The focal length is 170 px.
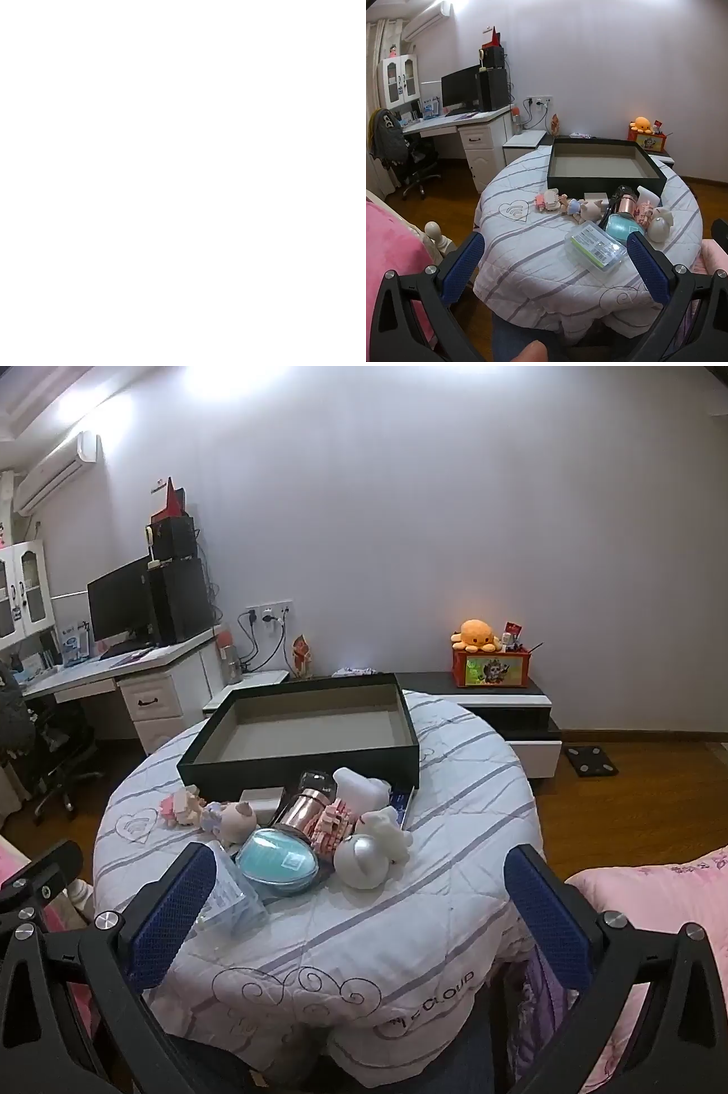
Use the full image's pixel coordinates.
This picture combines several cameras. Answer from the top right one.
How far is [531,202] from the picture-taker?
373 mm

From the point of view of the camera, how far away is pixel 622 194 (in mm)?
325

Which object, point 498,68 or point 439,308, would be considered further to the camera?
point 498,68

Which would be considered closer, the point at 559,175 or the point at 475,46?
the point at 559,175

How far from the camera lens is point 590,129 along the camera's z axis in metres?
1.551

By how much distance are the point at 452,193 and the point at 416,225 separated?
0.520m

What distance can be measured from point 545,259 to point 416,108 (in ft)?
8.631

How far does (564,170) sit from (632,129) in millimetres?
1121

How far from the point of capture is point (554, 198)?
0.343 metres

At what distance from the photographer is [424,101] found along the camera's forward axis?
1.683 meters

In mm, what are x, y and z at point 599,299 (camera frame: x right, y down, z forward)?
(74, 170, 196)

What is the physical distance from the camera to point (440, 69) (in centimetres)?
144.2

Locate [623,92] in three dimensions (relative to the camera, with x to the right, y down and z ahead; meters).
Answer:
(0.675, -0.801, 1.277)

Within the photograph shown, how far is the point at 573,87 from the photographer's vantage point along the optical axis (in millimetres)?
1365

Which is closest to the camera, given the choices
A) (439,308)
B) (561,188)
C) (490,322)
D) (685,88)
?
(439,308)

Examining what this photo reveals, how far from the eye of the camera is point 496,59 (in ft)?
3.715

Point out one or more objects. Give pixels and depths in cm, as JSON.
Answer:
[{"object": "small pig doll", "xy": [590, 213], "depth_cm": 30.2}, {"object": "round counter", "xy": [530, 267], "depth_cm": 24.4}]

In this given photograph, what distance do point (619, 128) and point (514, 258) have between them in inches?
61.32
